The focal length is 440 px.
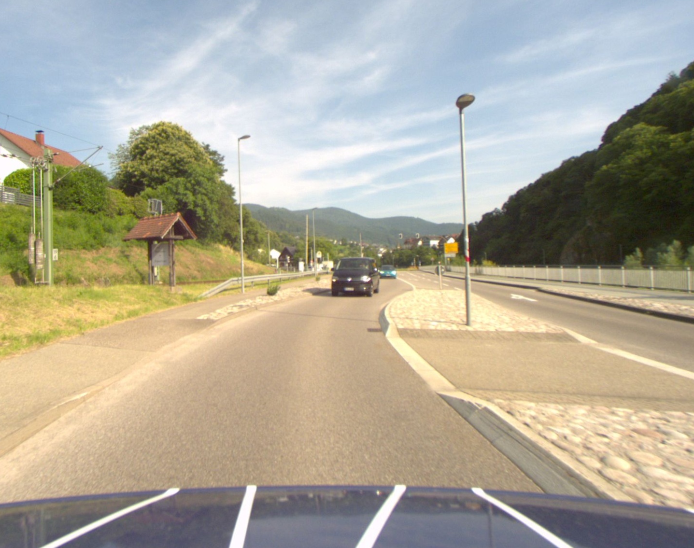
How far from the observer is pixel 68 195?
109 ft

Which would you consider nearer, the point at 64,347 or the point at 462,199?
the point at 64,347

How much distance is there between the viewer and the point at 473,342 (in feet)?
32.4

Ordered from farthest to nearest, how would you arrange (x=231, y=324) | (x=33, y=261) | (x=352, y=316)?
(x=33, y=261)
(x=352, y=316)
(x=231, y=324)

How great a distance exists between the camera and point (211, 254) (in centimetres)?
4935

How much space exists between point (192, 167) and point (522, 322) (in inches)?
1902

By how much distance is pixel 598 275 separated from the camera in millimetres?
30102

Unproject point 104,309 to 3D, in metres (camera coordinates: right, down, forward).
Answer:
(-6.75, 0.98, 11.09)

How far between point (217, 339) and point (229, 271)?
138ft

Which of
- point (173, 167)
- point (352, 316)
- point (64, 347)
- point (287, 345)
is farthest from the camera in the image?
point (173, 167)

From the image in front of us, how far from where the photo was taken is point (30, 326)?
7747mm

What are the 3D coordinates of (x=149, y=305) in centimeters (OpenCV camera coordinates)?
(-642, 103, 1324)

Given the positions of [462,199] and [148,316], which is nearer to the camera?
[462,199]

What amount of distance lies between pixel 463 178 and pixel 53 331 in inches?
370

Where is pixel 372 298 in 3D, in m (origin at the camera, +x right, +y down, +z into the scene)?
(0.91, 1.11, 21.32)

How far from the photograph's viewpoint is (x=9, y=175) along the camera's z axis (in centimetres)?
3519

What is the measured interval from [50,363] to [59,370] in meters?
0.50

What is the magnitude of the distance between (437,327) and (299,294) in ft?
35.9

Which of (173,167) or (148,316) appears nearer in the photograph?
(148,316)

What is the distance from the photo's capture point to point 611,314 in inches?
674

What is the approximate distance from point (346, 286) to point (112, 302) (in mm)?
12121

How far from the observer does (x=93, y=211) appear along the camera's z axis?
36505 mm

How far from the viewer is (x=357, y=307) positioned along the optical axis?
16.7m
